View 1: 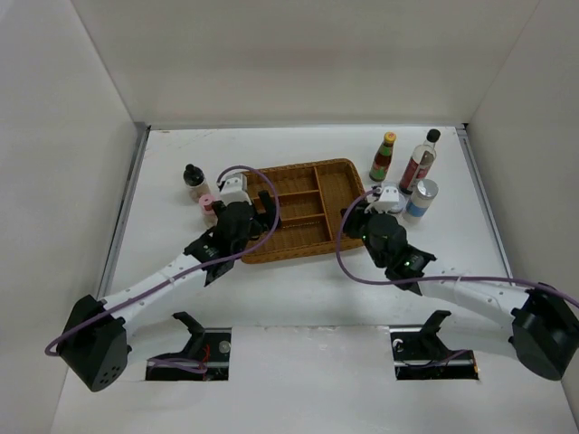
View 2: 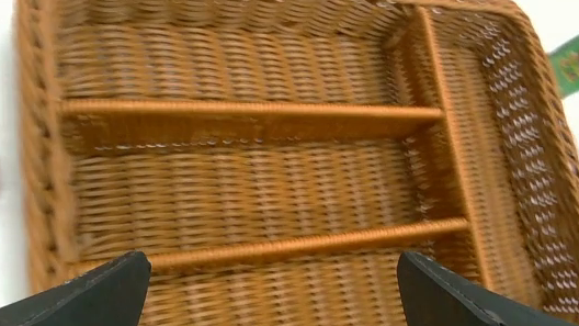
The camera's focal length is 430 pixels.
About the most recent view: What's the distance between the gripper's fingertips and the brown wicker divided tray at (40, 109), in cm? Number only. 15
